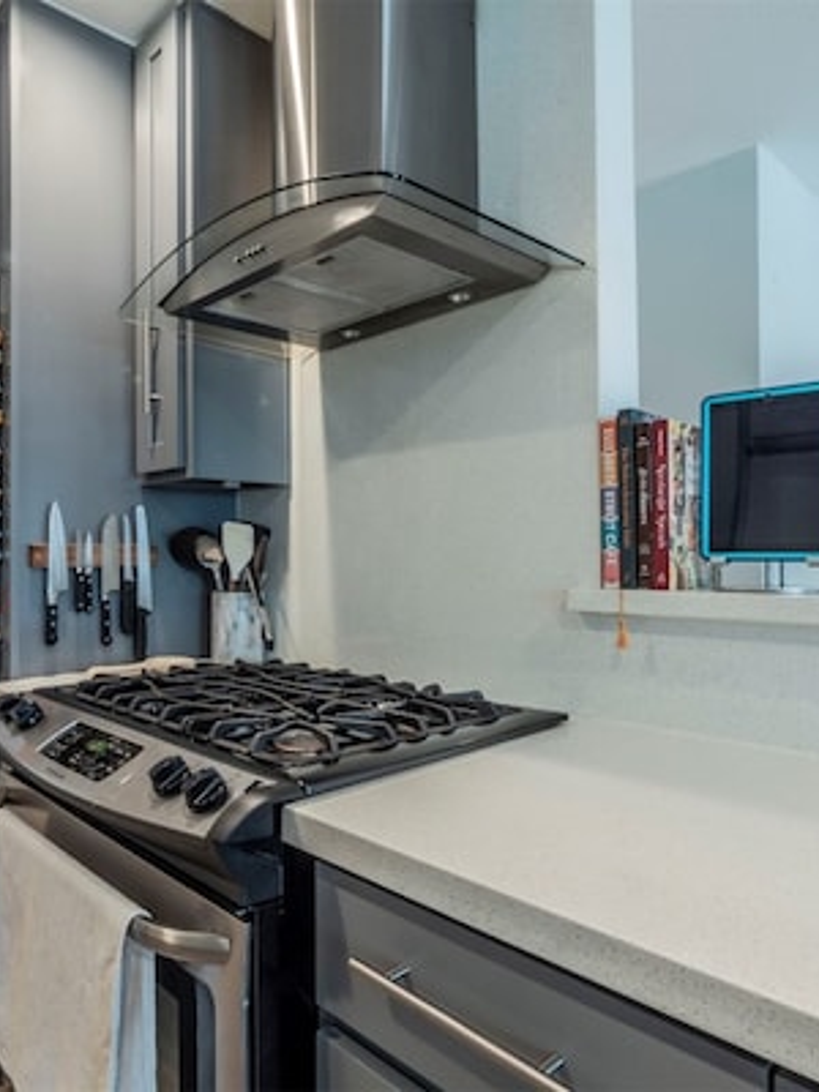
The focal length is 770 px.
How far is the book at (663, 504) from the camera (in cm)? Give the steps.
Edges: (665, 419), (664, 589)
Physical span parallel to the image plane ≈ 27.2 cm
Span in the image = √((665 − 664)² + (589 − 419)²) = 170 px
Distance from the camera = focal length × physical span ÷ span in the image = 770 × 27.2 ÷ 170 = 123.2 cm
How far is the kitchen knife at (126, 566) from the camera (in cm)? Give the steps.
Edges: (127, 512), (127, 634)
Physical span parallel to the image plane ≈ 29.8 cm
Span in the image = 634 − 512 = 122 px
Distance from the camera = focal length × physical span ÷ span in the image = 770 × 29.8 ÷ 122 = 188.1 cm
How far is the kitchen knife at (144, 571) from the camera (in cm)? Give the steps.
Edges: (142, 504), (144, 657)
Physical span parallel to the image plane ≈ 37.2 cm
Span in the image = √((144 − 142)² + (657 − 504)²) = 153 px
Distance from the camera = focal length × physical span ÷ span in the image = 770 × 37.2 ÷ 153 = 187.2 cm
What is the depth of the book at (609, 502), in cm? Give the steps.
Edges: (609, 416), (610, 589)
Physical span parallel to the image plane ≈ 28.6 cm
Span in the image = √((610 − 609)² + (589 − 416)²) = 173 px
Distance from the camera = focal length × physical span ÷ span in the image = 770 × 28.6 ÷ 173 = 127.3 cm
